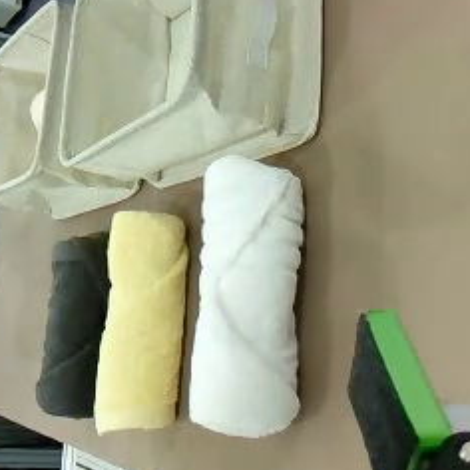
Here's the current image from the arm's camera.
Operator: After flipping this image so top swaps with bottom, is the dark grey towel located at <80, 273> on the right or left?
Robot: Left
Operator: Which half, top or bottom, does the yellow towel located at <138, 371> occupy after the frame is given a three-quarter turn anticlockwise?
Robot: Top
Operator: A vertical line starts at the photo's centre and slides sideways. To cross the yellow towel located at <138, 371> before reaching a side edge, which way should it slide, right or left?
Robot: Left
